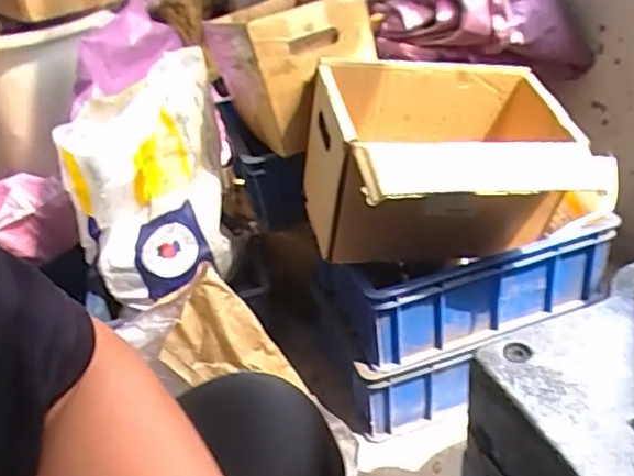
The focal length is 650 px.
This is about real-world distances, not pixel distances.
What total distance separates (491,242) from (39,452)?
666 mm

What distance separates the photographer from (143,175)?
102.7cm

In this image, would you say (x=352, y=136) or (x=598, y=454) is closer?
(x=598, y=454)

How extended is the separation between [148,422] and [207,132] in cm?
76.6

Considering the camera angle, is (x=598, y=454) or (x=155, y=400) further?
(x=598, y=454)

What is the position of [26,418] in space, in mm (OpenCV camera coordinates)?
(-138, 86, 315)

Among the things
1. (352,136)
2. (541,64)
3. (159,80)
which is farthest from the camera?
(541,64)

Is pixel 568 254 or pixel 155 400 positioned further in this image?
pixel 568 254

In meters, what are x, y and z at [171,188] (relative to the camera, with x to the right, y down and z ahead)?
(-0.233, -0.080, 1.054)

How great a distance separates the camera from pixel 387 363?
2.955 ft

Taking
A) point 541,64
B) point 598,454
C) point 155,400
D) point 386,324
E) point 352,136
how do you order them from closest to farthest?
point 155,400
point 598,454
point 352,136
point 386,324
point 541,64

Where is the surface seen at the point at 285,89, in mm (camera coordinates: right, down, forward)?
(-46, -216, 944)

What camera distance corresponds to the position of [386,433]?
0.972 meters

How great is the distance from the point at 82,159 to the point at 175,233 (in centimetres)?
20.5

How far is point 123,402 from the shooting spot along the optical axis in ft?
1.119

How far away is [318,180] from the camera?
2.830 feet

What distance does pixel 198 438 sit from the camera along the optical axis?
36.4cm

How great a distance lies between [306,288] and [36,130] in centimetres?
73.2

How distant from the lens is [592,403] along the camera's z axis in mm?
452

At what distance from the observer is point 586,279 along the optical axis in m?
0.949

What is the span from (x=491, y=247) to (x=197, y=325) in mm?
408

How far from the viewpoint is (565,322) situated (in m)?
0.529

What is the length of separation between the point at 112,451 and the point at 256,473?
12.3 centimetres
